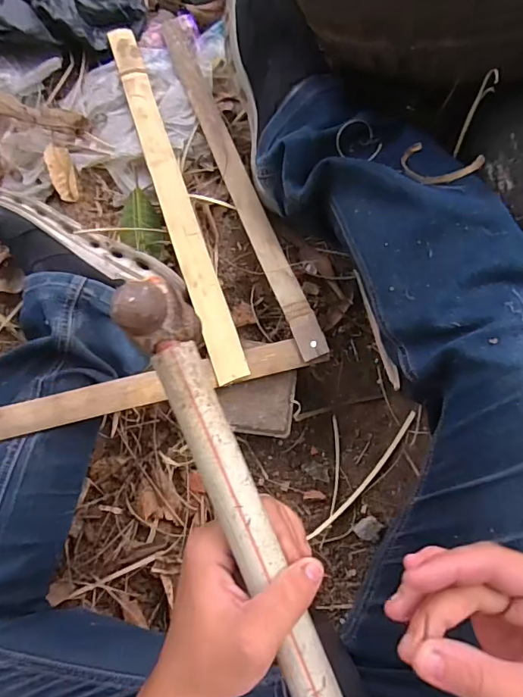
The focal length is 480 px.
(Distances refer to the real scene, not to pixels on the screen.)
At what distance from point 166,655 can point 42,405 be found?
0.283m

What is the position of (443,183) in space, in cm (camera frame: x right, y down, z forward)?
(15.9, -14.4, 41.5)

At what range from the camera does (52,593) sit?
1.782ft

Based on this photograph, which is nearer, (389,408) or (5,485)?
(5,485)

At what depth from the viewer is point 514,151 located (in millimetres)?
405

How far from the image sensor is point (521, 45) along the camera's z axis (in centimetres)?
34.7

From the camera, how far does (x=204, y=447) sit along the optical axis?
0.828 ft

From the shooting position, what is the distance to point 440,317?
0.369 metres

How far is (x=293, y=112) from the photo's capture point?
1.637 ft

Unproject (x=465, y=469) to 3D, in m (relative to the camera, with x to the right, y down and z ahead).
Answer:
(0.145, 0.086, 0.340)

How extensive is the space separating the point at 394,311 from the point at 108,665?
1.326 ft

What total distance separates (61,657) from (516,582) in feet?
1.267

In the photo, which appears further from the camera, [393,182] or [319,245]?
[319,245]

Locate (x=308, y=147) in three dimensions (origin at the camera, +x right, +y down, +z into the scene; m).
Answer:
(0.046, -0.194, 0.459)

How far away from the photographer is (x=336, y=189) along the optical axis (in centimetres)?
47.7

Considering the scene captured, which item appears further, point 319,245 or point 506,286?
point 319,245

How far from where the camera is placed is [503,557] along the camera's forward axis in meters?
0.221

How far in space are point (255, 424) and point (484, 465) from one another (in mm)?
231

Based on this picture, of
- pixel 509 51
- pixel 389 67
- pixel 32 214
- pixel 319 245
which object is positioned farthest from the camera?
pixel 319 245

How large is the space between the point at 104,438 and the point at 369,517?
0.323 m

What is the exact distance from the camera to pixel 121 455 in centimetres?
57.3

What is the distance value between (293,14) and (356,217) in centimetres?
25.5

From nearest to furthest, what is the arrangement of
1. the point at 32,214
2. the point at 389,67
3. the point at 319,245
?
the point at 389,67 < the point at 32,214 < the point at 319,245
